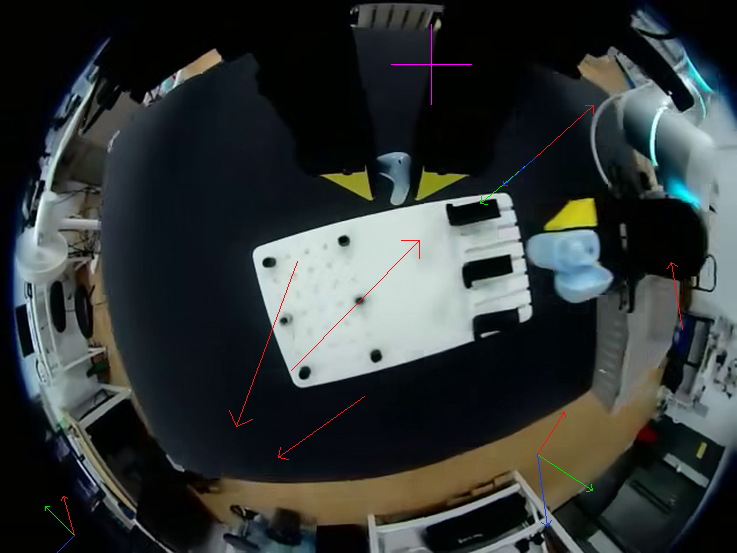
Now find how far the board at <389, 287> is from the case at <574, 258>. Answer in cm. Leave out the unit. 17.5
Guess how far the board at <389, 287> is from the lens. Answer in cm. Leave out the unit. 24.9
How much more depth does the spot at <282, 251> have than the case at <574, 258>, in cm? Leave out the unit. 12.4
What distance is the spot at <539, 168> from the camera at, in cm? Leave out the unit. 25.7
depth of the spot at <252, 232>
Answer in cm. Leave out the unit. 23.4
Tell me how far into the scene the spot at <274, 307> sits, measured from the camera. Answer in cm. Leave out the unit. 24.0
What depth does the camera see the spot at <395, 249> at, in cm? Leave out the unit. 24.6
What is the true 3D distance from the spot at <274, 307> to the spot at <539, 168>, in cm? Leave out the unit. 37.6
